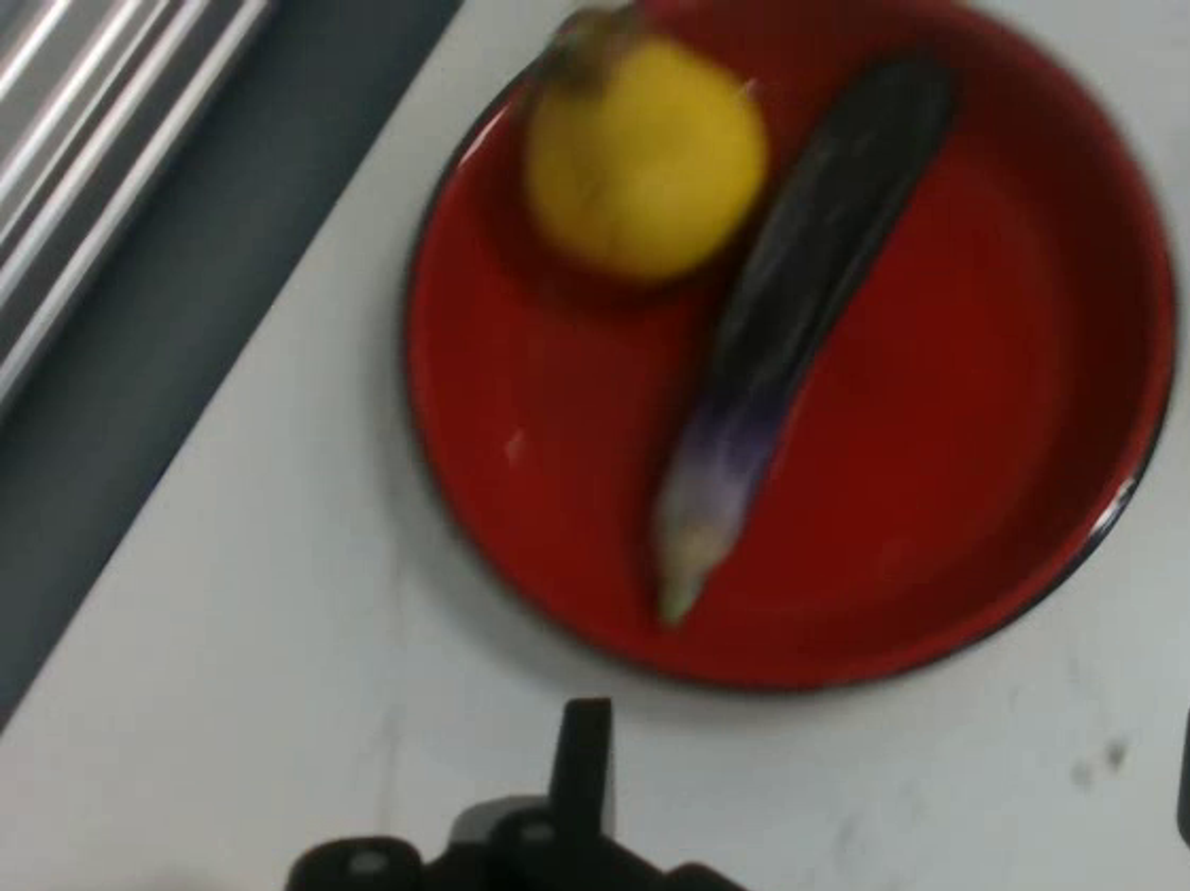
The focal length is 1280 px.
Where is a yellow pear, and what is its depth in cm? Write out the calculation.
Position in the image: (648, 143)
Edges: (533, 87), (738, 223)
Size in the image = sqrt((738 - 533)^2 + (223 - 87)^2) = 246 px
True size: about 7.8 cm
Depth = focal length * true size / size in the image = 1280 * 7.8 / 246 = 40.6 cm
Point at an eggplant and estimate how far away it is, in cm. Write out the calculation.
Position in the image: (836, 211)
Edges: (657, 561), (918, 56)
Size in the image = sqrt((918 - 657)^2 + (561 - 56)^2) = 568 px
True size: about 19.1 cm
Depth = focal length * true size / size in the image = 1280 * 19.1 / 568 = 43.0 cm
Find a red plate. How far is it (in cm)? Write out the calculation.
Position in the image: (978, 418)
Edges: (408, 344), (1174, 344)
Size in the image = 1174 - 408 = 766 px
True size: about 23.9 cm
Depth = focal length * true size / size in the image = 1280 * 23.9 / 766 = 39.9 cm
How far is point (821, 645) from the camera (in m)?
0.397
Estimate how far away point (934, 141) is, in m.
0.429
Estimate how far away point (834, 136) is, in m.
0.425
